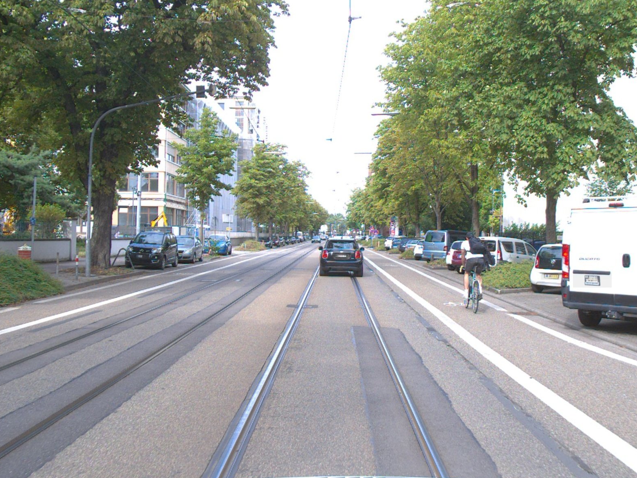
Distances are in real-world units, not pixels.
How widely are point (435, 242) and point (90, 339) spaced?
30752 mm

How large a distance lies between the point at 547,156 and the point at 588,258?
938 cm

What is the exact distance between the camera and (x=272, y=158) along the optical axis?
245ft

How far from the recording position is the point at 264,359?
8181mm

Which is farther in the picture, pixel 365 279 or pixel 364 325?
pixel 365 279

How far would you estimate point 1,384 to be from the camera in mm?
6612

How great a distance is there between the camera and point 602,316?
527 inches

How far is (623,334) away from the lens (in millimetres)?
11205

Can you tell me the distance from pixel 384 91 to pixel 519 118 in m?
17.9

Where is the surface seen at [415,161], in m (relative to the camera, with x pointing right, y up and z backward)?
(6.98, 5.31, -47.45)

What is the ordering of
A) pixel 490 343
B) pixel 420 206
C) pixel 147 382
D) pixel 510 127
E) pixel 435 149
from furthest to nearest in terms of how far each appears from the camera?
pixel 420 206 → pixel 435 149 → pixel 510 127 → pixel 490 343 → pixel 147 382

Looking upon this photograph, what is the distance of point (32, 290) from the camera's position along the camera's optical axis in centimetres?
1696

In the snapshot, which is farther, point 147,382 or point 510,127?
point 510,127

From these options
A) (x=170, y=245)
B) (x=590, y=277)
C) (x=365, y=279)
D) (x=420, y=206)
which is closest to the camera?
(x=590, y=277)

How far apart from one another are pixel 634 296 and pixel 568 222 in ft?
5.64

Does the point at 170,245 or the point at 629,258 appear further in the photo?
the point at 170,245

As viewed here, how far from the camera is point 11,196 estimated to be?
4755cm

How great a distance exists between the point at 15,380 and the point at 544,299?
13916 millimetres

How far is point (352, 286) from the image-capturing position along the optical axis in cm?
1994

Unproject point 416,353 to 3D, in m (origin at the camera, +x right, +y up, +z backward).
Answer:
(1.33, -1.48, -8.90)

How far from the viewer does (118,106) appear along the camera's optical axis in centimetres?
2399

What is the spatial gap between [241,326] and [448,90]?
16579 mm

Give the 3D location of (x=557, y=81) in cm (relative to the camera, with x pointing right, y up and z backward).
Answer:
(766, 481, -2091)
